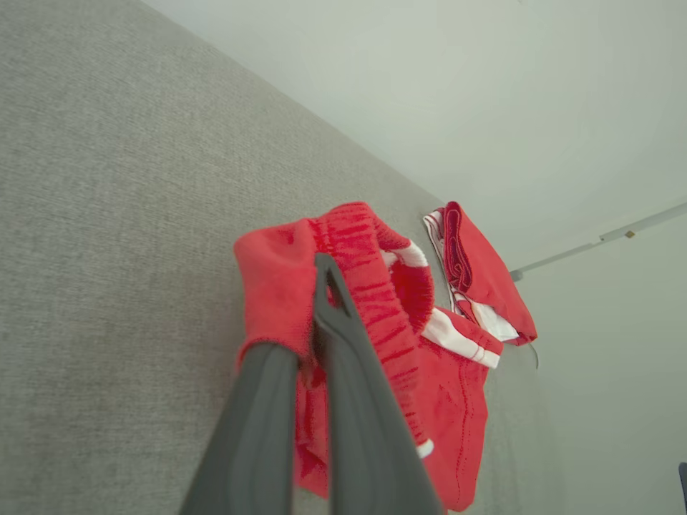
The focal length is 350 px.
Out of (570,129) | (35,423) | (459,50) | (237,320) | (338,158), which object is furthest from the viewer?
(570,129)

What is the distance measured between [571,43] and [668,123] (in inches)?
12.88

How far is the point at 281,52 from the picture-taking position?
42.5cm

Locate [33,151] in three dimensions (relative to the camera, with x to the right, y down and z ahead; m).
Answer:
(-0.134, -0.046, 0.131)

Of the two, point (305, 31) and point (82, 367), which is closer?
point (82, 367)

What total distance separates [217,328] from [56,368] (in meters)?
0.07

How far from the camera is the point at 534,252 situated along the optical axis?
1.07m

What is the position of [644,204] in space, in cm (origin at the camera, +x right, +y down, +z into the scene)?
(73.8, -13.0, 91.6)

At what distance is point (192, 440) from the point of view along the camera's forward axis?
0.479 ft

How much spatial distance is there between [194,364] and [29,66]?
0.17 meters

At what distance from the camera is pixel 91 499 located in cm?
11.3

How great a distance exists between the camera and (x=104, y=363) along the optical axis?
12.8 cm

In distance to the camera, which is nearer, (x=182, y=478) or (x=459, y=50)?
(x=182, y=478)

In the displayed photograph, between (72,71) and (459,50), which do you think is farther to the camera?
(459,50)

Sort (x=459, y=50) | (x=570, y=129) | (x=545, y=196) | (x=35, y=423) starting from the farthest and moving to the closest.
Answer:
(x=545, y=196)
(x=570, y=129)
(x=459, y=50)
(x=35, y=423)

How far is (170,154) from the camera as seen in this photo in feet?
0.61

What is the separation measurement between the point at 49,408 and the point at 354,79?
49.3 cm

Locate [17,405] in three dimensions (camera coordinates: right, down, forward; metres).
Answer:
(-0.110, 0.051, 0.103)

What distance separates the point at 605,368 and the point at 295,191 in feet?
3.44

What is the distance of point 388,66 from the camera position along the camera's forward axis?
474mm

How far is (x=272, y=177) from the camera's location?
248 millimetres

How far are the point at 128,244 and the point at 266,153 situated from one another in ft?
0.44

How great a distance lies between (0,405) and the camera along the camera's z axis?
0.10 meters
